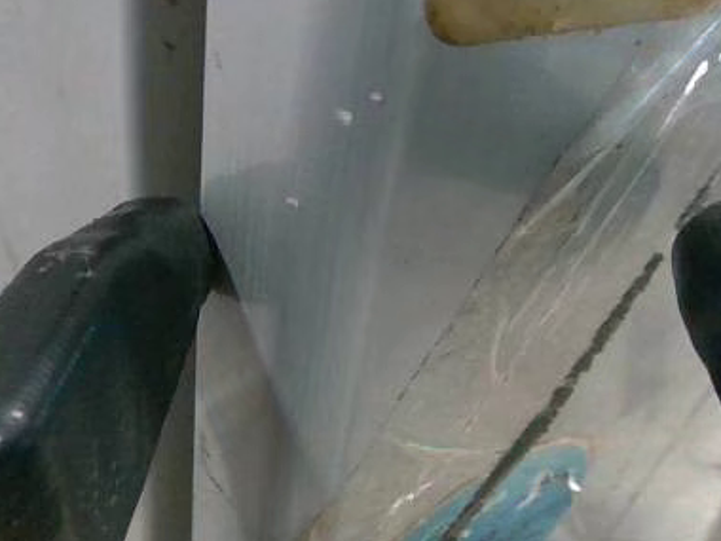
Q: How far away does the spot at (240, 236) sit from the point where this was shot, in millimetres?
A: about 88 mm
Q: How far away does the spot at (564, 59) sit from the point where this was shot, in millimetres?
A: about 75 mm
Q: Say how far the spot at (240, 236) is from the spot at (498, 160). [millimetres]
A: about 30 mm
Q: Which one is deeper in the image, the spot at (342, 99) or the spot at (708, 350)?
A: the spot at (708, 350)
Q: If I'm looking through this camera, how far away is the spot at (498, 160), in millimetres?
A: about 80 mm
